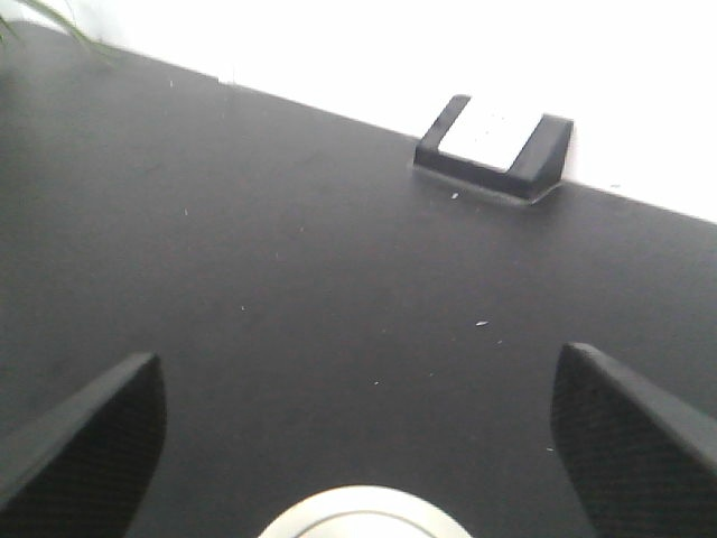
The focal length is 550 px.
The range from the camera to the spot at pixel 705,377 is 14.1 inches.
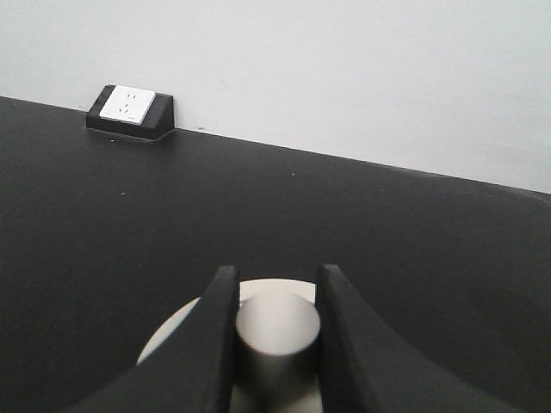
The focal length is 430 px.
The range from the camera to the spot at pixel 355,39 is 29.1 inches.
